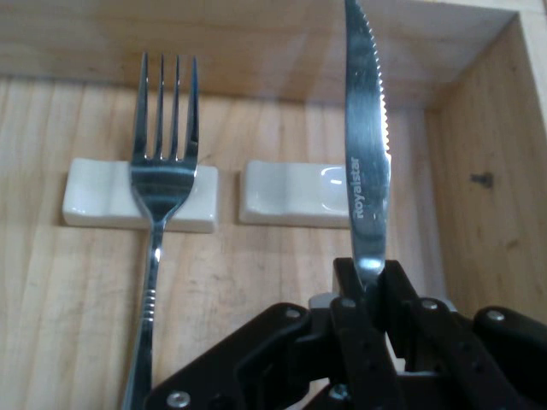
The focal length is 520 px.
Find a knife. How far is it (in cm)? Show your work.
Pixel: (368, 163)
Endpoints: (345, 155), (390, 155)
Size in the image = 390 - 345 = 45 px
True size: about 1.5 cm
Depth = focal length * true size / size in the image = 520 * 1.5 / 45 = 17.3 cm
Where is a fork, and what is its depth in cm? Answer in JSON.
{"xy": [163, 179], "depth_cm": 25.7}
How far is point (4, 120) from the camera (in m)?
0.285
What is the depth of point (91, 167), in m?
0.262
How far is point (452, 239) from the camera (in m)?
0.289
